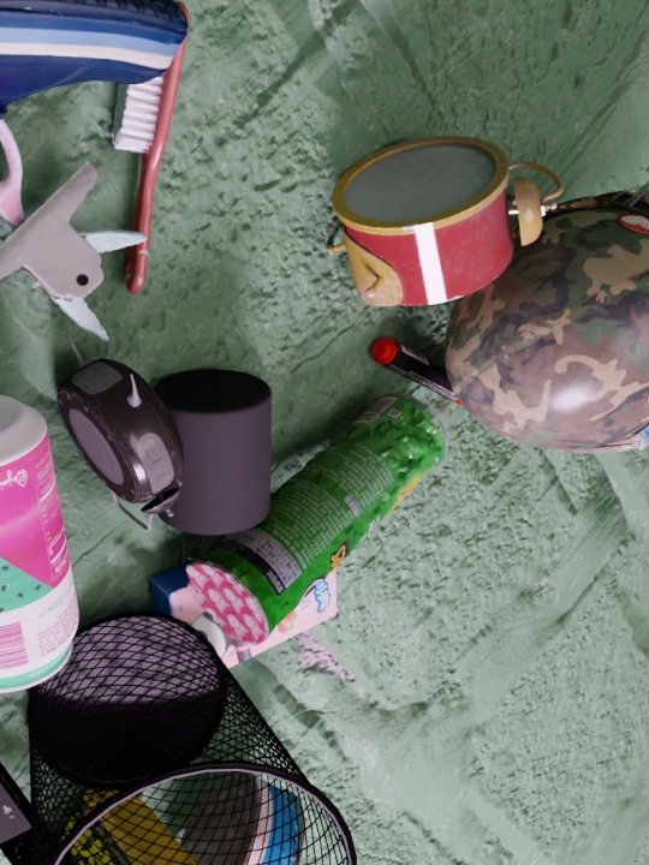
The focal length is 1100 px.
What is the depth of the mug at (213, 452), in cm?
74.9
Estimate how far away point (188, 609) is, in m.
0.82
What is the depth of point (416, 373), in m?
0.88
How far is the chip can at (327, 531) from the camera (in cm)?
79.8
